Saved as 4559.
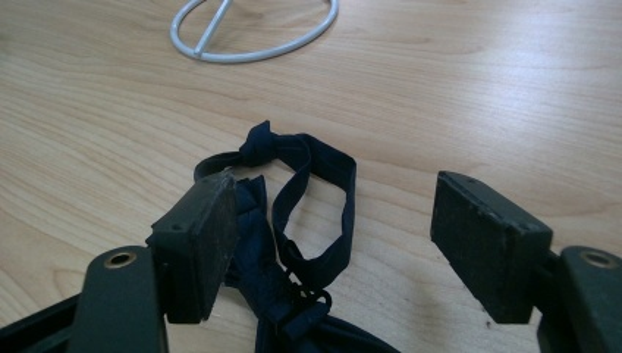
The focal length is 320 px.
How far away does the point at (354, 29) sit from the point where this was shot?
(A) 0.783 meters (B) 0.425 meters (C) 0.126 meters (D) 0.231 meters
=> (D) 0.231 meters
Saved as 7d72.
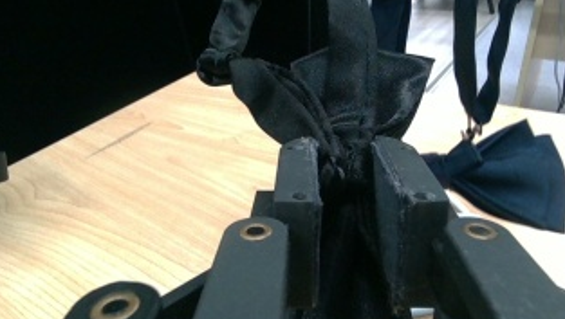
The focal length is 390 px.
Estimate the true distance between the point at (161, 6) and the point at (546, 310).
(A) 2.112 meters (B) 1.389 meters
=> (B) 1.389 meters
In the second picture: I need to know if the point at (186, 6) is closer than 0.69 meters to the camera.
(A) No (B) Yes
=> (A) No
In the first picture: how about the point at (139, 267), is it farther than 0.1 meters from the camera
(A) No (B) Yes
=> (A) No
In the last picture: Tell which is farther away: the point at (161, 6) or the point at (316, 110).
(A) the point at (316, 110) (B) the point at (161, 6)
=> (B) the point at (161, 6)
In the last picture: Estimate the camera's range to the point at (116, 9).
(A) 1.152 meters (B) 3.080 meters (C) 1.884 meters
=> (A) 1.152 meters
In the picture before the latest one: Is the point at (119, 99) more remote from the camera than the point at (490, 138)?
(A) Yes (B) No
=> (A) Yes
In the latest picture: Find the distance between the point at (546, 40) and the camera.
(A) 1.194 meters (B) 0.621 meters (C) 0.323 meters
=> (A) 1.194 meters
